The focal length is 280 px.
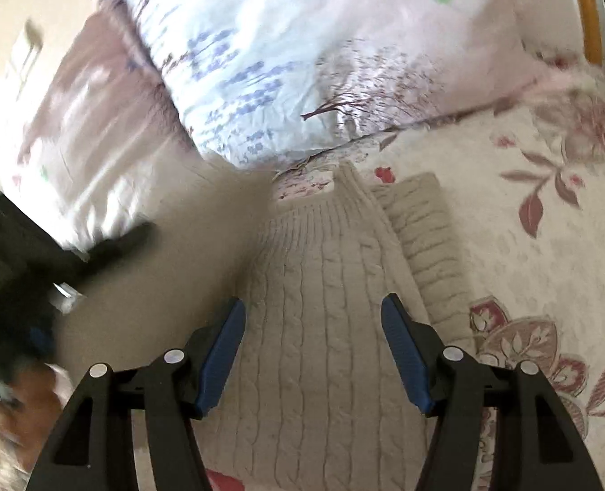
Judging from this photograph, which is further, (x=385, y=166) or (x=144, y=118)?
(x=144, y=118)

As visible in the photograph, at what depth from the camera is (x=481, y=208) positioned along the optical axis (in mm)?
163

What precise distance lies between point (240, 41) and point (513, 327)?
11.54 inches

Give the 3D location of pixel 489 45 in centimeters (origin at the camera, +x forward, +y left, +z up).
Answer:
(15.3, -16.5, 17.6)

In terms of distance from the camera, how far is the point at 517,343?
10.6 cm

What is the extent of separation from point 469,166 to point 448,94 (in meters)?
0.08

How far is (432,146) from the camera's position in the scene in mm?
220

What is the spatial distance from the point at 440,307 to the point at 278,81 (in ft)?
0.72

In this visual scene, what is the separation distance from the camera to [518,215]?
0.14 metres

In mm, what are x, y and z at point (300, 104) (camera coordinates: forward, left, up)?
(230, 3, 128)

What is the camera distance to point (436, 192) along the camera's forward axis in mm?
186

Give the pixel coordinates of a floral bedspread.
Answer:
(553,262)

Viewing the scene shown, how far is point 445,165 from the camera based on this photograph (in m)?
0.20

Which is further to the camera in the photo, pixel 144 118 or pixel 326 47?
pixel 144 118

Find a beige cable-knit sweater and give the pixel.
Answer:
(324, 312)

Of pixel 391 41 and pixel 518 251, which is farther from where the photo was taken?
pixel 391 41

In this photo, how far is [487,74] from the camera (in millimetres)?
175

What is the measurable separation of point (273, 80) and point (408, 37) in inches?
4.86

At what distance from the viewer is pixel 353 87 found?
0.21 m
